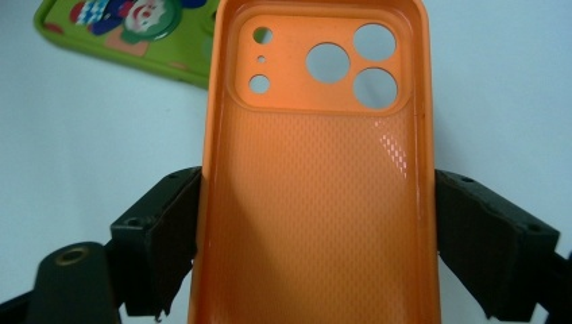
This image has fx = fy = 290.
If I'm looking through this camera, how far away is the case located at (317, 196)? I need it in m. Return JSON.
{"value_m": 0.090}
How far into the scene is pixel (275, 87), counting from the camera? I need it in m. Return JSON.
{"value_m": 0.096}
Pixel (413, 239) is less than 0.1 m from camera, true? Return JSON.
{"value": true}
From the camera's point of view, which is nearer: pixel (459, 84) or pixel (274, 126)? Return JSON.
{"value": "pixel (274, 126)"}
